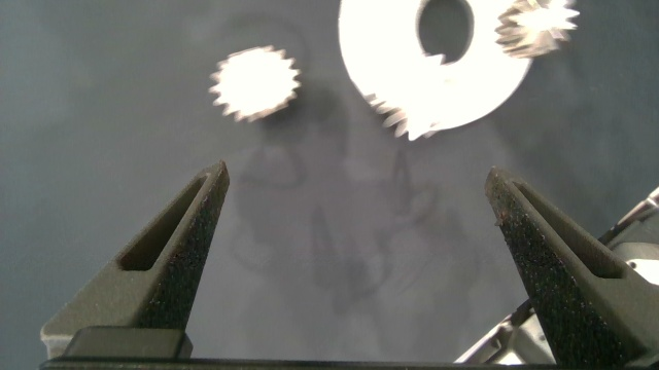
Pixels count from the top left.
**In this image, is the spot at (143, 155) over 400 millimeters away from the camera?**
no

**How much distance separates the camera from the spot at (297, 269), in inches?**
around 10.5 inches

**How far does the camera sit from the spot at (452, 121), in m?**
around 0.249 meters

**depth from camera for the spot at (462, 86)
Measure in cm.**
around 24.4 centimeters

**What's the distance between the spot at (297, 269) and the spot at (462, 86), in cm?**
around 18.8 centimeters

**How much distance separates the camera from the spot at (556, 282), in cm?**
around 8.3 centimeters

